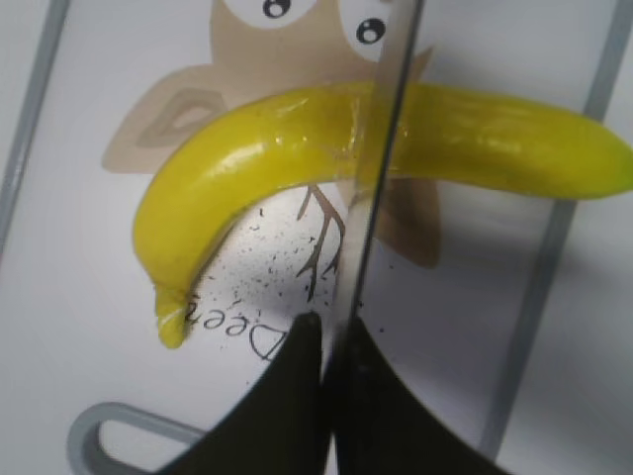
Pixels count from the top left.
1. Judging by depth only, is the banana at 296,148 nearer to the viewer than the spot at 548,240? (yes/no)
Yes
2. In the actual world, the point at 89,297 is how far from the spot at 571,381, in meters? A rough figure will do.
0.20 m
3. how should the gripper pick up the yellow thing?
close the fingers gently around its middle, across its narrow width, and lift it slowly.
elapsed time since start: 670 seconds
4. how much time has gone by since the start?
670 seconds have gone by since the start.
5. distance the banana at 296,148 and the spot at 333,19
[meters] A rough figure will do.
0.06 m
6. How far does the spot at 333,19 lie from the point of view of this shot, in meters? A rough figure will do.
0.19 m
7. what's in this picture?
a yellow banana lies on a white surface with a cartoon animal printed on it, with a blurry rod and a dark gripper part in front.
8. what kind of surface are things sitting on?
a white surface with a cartoon animal print and grey lines
